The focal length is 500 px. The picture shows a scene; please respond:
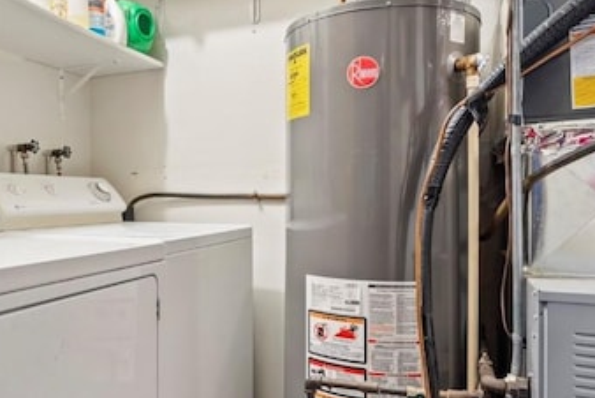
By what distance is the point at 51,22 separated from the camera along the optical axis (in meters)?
1.56

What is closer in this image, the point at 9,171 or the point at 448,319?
the point at 448,319

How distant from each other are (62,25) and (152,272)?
0.97 metres

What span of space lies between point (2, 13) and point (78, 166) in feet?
2.96

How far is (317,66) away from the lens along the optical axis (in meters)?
1.44

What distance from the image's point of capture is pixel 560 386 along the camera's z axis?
1031mm

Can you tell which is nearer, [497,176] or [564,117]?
[564,117]

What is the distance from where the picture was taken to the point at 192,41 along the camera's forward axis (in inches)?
86.9

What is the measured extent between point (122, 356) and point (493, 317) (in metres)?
1.18

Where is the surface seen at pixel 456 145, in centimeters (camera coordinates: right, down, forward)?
(37, -13, 128)

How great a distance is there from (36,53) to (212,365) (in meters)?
1.41

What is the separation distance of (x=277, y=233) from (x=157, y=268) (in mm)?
882

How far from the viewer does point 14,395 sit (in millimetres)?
792

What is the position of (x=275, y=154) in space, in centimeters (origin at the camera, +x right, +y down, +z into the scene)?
(-11, -19, 210)

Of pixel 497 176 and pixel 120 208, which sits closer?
pixel 497 176

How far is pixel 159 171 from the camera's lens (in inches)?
88.3

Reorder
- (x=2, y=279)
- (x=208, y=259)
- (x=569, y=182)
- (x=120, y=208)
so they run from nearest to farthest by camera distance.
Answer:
(x=2, y=279) → (x=569, y=182) → (x=208, y=259) → (x=120, y=208)

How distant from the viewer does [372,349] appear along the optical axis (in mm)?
1344

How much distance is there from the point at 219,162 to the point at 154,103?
44cm

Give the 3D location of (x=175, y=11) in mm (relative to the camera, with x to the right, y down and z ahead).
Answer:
(-577, -870, 2239)

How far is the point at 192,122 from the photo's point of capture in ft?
7.22

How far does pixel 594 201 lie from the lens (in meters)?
1.26

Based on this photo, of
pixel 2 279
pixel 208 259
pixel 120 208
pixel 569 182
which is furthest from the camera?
pixel 120 208
